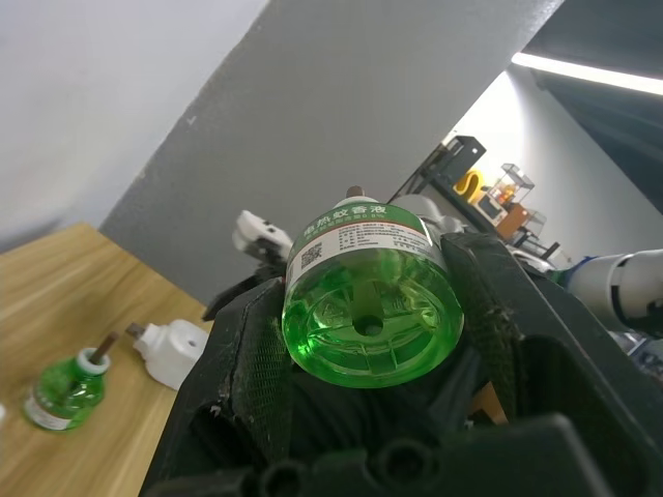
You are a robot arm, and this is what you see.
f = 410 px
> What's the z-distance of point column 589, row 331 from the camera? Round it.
Around 6 cm.
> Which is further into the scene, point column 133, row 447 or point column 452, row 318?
Point column 133, row 447.
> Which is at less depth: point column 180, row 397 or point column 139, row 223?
Point column 180, row 397.
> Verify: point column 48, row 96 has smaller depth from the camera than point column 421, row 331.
No.
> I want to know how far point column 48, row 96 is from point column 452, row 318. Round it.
Around 41 cm.
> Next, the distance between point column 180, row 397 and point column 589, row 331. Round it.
Around 7 cm.
